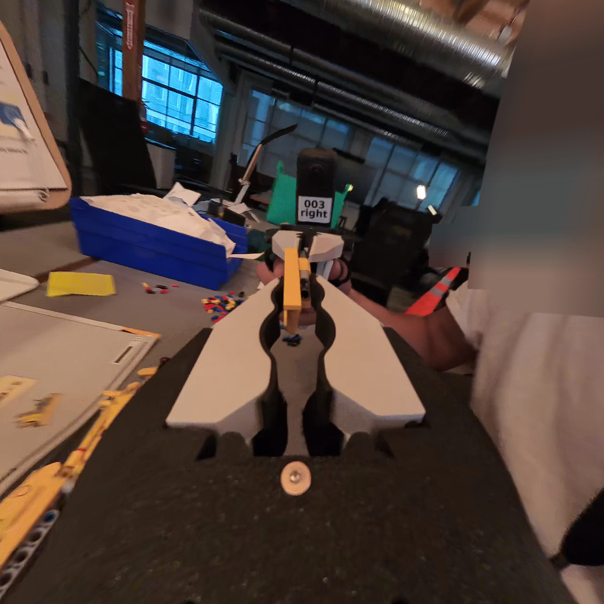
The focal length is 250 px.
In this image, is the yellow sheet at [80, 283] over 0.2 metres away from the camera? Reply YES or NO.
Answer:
YES
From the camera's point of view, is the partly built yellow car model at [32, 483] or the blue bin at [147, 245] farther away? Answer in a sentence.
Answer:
The blue bin lies farther out.
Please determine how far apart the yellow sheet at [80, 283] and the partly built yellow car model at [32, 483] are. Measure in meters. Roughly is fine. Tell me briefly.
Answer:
Roughly 0.35 metres.
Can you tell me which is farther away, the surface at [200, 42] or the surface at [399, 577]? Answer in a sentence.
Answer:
The more distant is the surface at [200, 42].
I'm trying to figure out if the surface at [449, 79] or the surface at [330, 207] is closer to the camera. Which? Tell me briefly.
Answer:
the surface at [330, 207]
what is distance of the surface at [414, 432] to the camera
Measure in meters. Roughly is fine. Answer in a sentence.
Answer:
Its depth is about 0.06 metres.
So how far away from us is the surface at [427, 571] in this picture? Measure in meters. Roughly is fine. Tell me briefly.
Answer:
About 0.04 metres.
